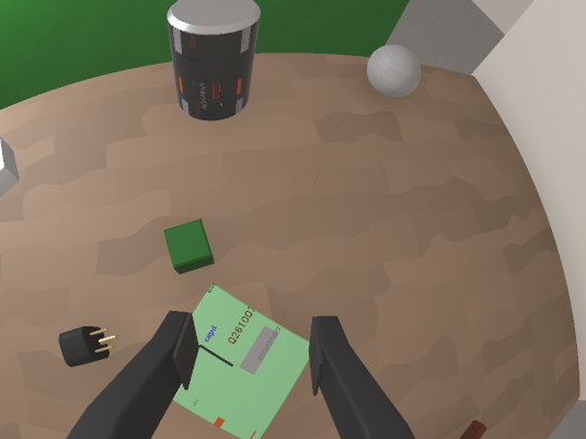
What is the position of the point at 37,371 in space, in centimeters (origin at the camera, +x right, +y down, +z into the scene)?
(-21.4, 12.7, 15.2)

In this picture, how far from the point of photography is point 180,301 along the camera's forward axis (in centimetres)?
20.5

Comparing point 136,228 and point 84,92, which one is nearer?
point 136,228

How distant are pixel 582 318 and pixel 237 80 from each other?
579 mm

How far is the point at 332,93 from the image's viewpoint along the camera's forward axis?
31.3 cm

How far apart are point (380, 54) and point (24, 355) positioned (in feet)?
1.532

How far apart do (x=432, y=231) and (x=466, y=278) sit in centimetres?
6.5

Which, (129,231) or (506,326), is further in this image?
(506,326)

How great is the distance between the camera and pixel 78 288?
0.616ft

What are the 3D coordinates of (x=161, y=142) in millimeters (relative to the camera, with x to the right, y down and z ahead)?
(-123, -73, 248)

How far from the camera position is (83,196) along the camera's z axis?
0.703 feet

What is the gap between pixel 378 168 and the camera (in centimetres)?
28.8

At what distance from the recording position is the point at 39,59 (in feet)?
1.271

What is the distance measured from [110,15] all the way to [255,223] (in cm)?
53.7

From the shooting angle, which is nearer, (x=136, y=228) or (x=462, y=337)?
(x=136, y=228)

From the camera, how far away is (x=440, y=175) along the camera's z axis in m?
0.306

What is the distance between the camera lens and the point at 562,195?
314 mm
